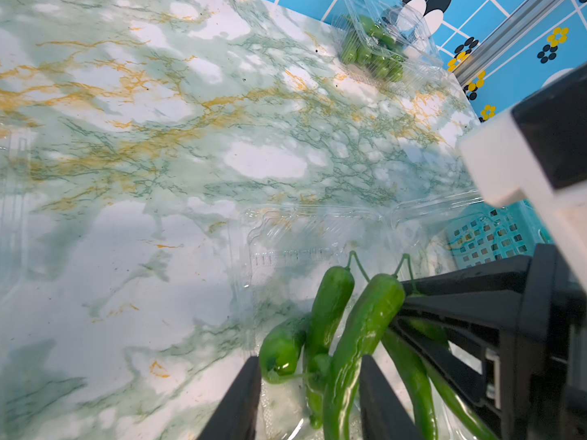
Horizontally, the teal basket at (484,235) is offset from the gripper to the right.
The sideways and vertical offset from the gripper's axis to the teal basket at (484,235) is 20.4 cm to the right and 7.2 cm down.
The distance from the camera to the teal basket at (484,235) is 31.2 cm.
